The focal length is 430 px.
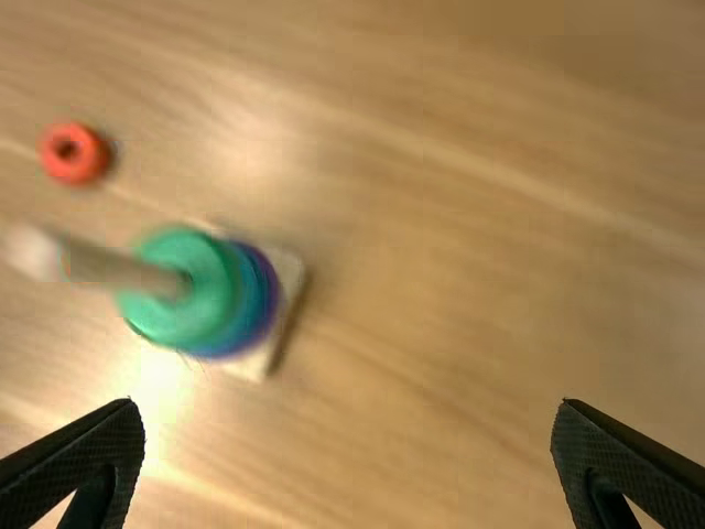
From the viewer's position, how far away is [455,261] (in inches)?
12.00

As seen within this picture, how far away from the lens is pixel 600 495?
0.263 ft

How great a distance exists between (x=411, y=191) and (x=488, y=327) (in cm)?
11.2

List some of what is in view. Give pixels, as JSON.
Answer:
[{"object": "dark green ring", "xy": [174, 290]}]

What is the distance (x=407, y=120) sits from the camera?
1.050ft

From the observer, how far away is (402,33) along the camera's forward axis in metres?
0.330

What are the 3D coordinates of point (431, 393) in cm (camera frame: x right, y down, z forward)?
(5.9, 8.7, 29.2)

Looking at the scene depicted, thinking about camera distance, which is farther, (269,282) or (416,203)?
(416,203)

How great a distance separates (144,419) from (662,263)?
381mm

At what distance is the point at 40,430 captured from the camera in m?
0.293

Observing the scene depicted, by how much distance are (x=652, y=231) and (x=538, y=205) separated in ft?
0.276

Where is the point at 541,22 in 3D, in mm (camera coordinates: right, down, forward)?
(153, -190, 329)

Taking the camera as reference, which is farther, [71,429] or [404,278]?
[404,278]

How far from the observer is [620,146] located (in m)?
0.315

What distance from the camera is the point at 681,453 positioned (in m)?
0.284

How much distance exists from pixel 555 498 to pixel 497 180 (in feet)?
0.729

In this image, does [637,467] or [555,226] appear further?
[555,226]

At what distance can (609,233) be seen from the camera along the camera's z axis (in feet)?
1.003
